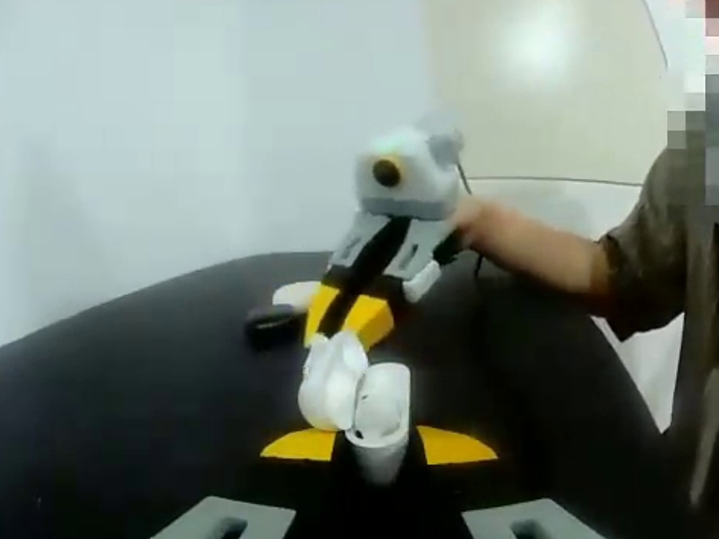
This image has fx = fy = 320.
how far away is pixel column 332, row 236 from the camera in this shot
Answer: 773 millimetres.
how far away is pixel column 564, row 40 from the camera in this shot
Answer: 450 millimetres.
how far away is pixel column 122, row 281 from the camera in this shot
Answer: 498 millimetres.
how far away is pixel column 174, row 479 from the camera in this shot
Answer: 105 millimetres.
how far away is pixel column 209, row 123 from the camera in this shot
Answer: 663 millimetres.
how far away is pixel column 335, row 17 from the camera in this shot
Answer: 623 millimetres.
